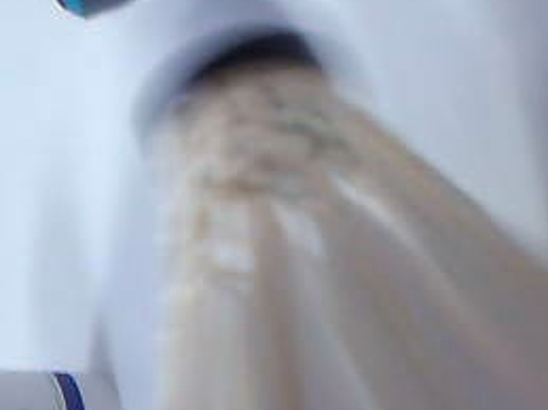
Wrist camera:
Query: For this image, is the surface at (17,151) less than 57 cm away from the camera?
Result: yep
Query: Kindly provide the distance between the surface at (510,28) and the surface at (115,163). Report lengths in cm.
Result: 18.4 cm
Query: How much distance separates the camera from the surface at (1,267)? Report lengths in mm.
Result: 447 mm
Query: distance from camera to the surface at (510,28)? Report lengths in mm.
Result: 136 mm
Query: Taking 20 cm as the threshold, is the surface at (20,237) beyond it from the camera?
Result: yep
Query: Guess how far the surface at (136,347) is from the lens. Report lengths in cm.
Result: 27.8 cm
